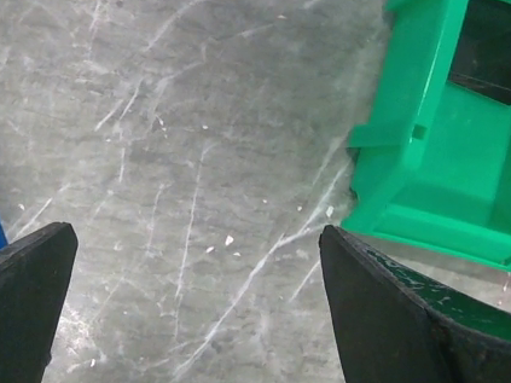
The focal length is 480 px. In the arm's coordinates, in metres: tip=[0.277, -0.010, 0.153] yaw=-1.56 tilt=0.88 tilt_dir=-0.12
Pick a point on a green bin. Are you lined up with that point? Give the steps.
Green bin: at (475, 174)
Spot straight below the gripper: (187, 209)
Error right in the image ≈ 0.191 m
Error up in the image ≈ 0.021 m
Image right, in the arm's axes = (cos(yaw), sin(yaw)) = (cos(-1.56), sin(-1.56)) = (0.011, -1.000)
Image up, in the arm's axes = (-sin(yaw), cos(yaw)) = (1.000, 0.011)
Move = error right · image right + error up · image up = 0.191 · (0.011, -1.000) + 0.021 · (1.000, 0.011) = (0.023, -0.191) m
Goal = tip + move = (0.277, -0.010) + (0.023, -0.191) = (0.300, -0.201) m
Length of the move = √(0.023² + (-0.191)²) = 0.192 m
Lined up (within 0.02 m)? 0.192 ≥ 0.02, so no
